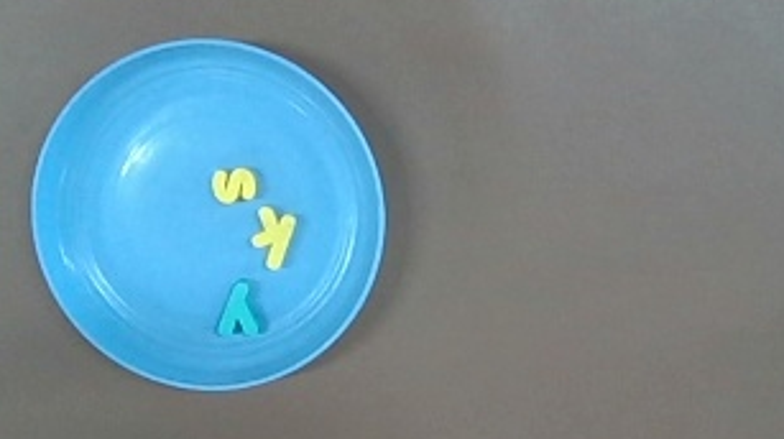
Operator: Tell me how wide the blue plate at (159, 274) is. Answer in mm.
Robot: 196 mm
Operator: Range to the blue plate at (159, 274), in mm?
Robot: 577 mm
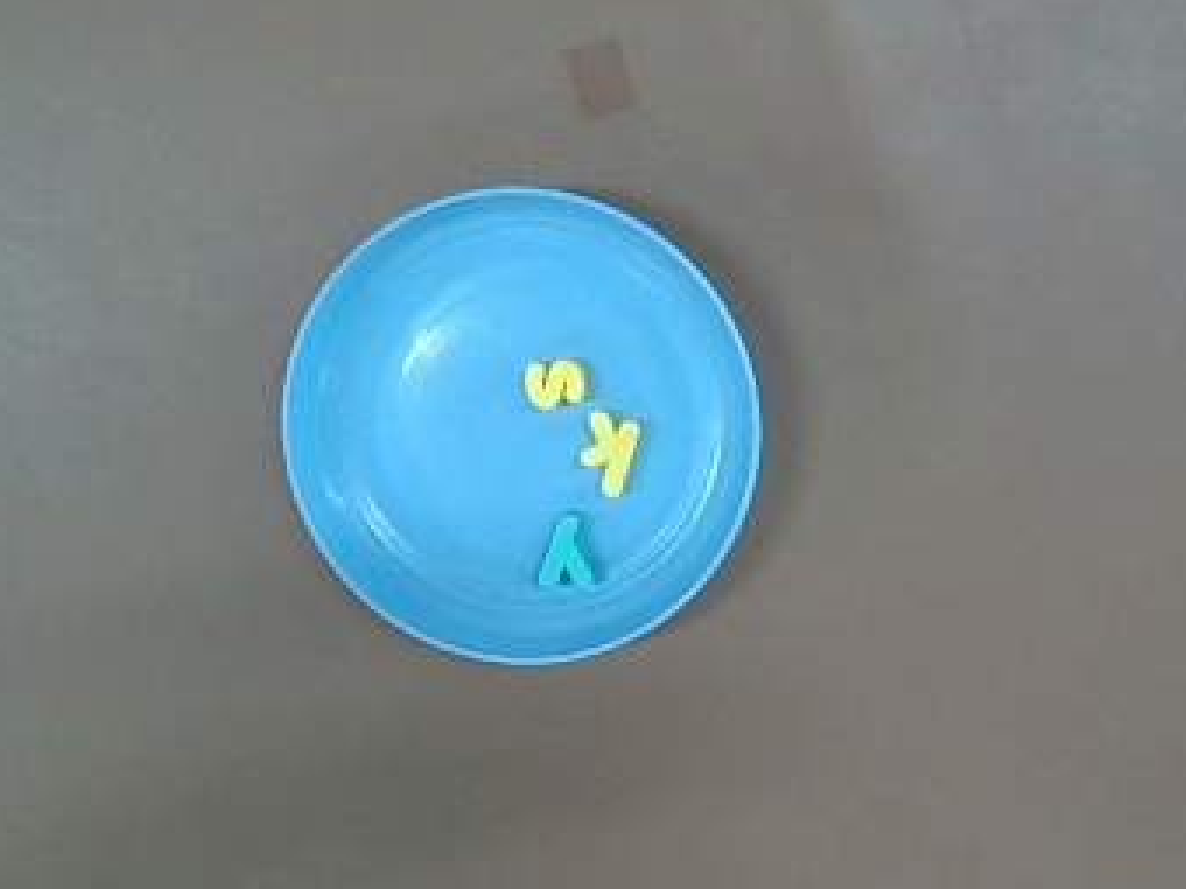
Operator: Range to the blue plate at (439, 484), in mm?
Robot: 580 mm
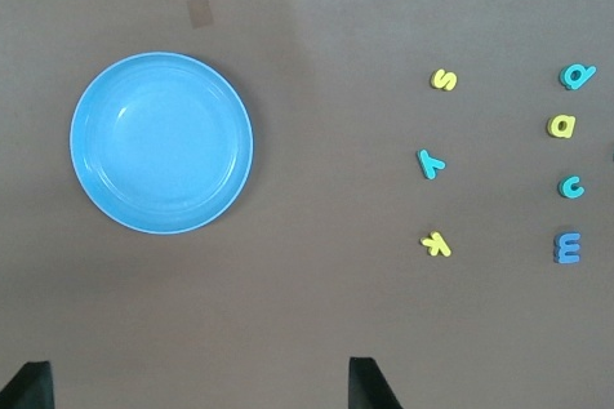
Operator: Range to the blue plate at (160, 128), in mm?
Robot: 556 mm
